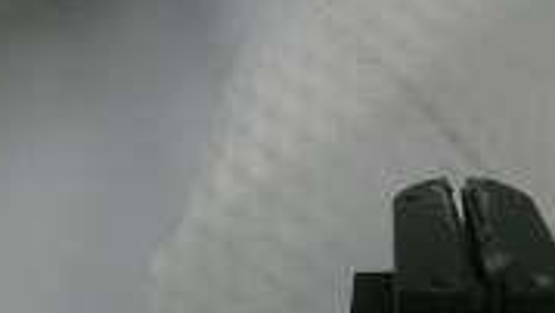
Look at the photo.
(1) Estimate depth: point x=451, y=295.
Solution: 74 mm
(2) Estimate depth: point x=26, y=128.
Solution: 277 mm
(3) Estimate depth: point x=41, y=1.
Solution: 323 mm
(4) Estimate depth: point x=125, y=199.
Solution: 234 mm
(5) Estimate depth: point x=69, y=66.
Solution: 289 mm
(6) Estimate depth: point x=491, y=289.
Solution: 76 mm
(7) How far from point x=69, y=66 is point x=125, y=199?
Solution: 79 mm
